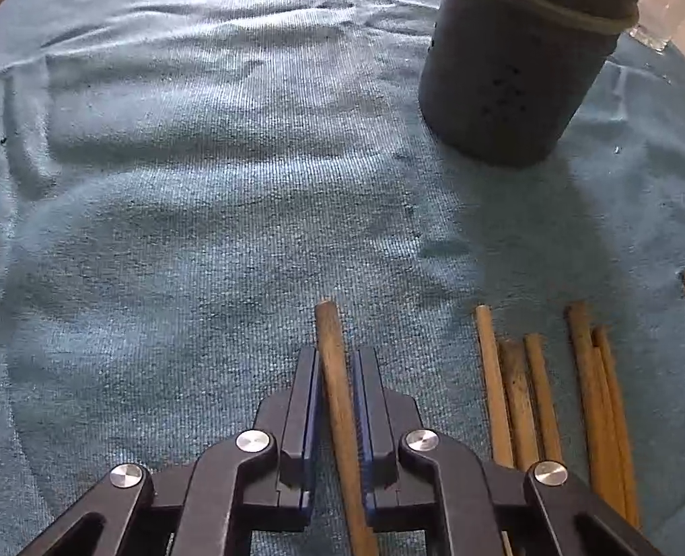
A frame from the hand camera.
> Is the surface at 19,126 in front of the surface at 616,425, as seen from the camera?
No
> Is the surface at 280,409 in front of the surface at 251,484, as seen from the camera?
No
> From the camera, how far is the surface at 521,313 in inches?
Approximately 5.9 inches
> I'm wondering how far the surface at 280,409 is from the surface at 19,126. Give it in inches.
Approximately 7.8 inches
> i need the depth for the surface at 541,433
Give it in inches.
Approximately 5.1 inches
